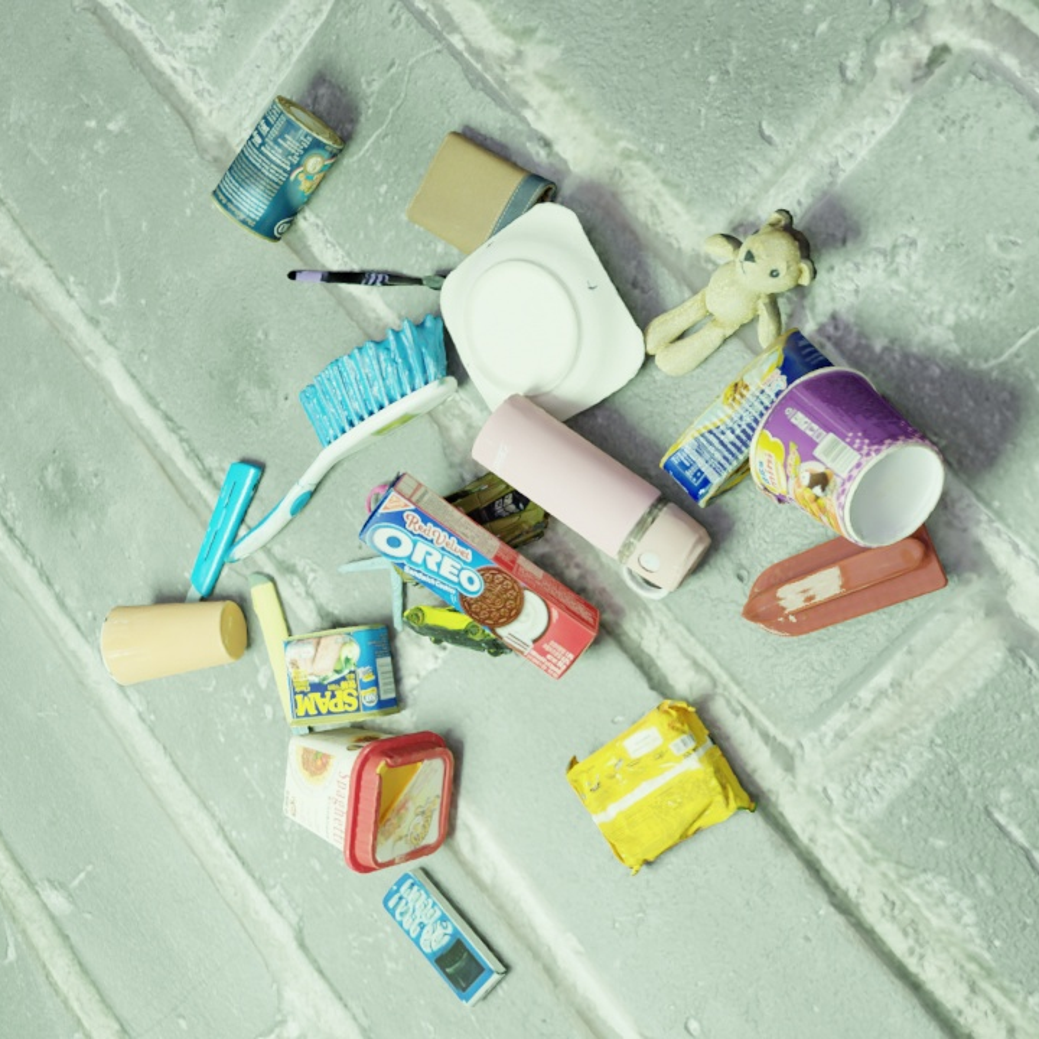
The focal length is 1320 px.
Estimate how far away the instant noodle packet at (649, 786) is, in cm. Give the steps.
Opposite edges: (597, 827), (721, 748)
Real size across the line of sight ≈ 11.8 cm
Size in the image = √((721 − 597)² + (827 − 748)²) = 147 px
Depth = focal length × real size ÷ size in the image = 1320 × 11.8 ÷ 147 = 106.0 cm
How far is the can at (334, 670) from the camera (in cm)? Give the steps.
Opposite edges: (285, 684), (394, 667)
Real size across the line of sight ≈ 10.1 cm
Size in the image = √((394 − 285)² + (684 − 667)²) = 110 px
Depth = focal length × real size ÷ size in the image = 1320 × 10.1 ÷ 110 = 121.2 cm
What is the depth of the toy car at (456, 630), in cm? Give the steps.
Opposite edges: (403, 620), (504, 643)
Real size across the line of sight ≈ 9.0 cm
Size in the image = √((504 − 403)² + (643 − 620)²) = 104 px
Depth = focal length × real size ÷ size in the image = 1320 × 9.0 ÷ 104 = 114.2 cm
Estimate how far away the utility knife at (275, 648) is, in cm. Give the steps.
Opposite edges: (250, 576), (292, 720)
Real size across the line of sight ≈ 14.2 cm
Size in the image = √((292 − 250)² + (720 − 576)²) = 150 px
Depth = focal length × real size ÷ size in the image = 1320 × 14.2 ÷ 150 = 125.0 cm
